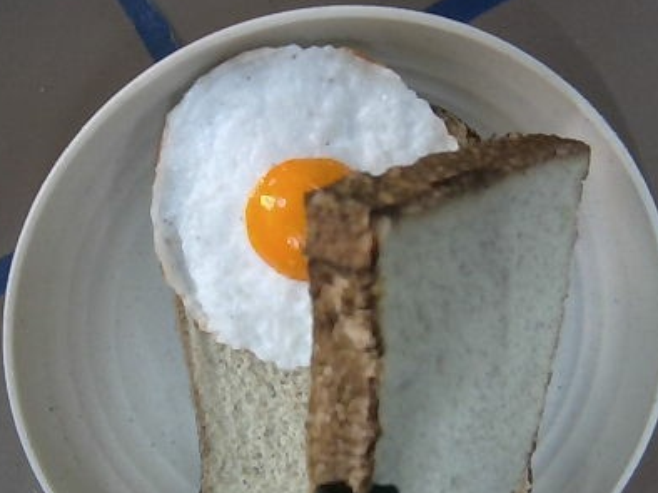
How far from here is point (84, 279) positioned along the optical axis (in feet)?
0.75

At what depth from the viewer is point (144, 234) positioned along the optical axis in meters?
0.23

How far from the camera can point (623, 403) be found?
0.811ft

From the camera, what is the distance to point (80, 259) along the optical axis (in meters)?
0.22

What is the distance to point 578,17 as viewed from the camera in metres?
0.24

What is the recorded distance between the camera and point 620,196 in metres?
0.23

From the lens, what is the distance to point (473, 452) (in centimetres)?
17.9

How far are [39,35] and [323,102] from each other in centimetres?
8.7

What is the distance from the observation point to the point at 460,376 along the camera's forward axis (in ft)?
0.55

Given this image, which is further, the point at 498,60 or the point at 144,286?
the point at 144,286

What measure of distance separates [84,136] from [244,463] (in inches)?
4.37

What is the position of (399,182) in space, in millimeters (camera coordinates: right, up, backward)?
(13, 12, -148)

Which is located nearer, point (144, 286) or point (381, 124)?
point (381, 124)

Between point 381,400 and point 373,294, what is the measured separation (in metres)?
0.02

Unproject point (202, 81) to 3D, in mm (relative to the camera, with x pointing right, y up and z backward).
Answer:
(-34, 45, -211)

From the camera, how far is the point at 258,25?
0.20 m

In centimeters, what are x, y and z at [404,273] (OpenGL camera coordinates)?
(1.4, -0.5, -14.3)

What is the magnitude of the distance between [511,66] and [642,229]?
0.208ft

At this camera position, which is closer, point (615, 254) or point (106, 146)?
point (106, 146)

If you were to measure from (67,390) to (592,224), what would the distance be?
167 millimetres

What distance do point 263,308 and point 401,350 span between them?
0.08 meters
